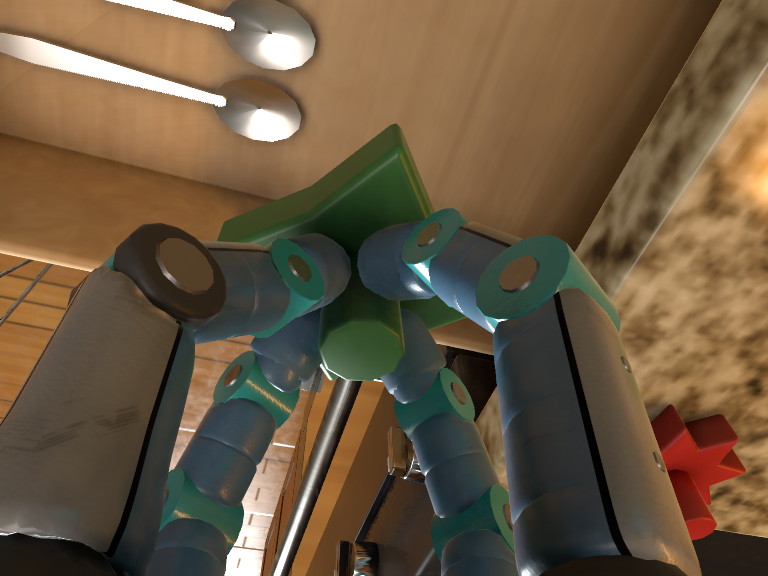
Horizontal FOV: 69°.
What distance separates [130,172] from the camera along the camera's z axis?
0.363 metres

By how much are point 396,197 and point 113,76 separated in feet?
0.946

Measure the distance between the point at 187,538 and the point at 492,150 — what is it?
1.069 ft

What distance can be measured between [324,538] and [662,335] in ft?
1.906

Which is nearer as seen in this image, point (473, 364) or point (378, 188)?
point (378, 188)

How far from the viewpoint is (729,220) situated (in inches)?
7.50

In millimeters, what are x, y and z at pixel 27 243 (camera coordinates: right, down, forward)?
(-181, -23, 281)

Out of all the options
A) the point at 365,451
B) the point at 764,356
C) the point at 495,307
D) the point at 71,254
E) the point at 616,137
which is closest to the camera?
the point at 495,307

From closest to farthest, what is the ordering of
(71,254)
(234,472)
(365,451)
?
(234,472) < (71,254) < (365,451)

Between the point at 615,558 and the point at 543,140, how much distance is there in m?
0.356

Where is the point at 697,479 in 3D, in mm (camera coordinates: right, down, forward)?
(143, 87, 252)

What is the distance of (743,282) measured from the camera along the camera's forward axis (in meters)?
0.207

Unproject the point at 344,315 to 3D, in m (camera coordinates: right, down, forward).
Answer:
(-0.008, 0.005, 0.110)

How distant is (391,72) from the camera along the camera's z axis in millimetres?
341

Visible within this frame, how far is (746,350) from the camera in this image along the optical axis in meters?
0.227

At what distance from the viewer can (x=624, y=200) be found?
212 millimetres

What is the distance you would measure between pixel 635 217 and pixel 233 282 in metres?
0.169

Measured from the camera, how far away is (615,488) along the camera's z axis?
4.9 centimetres

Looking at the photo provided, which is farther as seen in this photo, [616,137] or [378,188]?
[616,137]

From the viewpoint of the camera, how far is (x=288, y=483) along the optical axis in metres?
1.492

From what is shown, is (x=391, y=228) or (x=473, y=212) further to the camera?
(x=473, y=212)

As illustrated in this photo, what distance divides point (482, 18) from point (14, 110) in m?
0.294

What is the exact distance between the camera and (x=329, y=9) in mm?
319
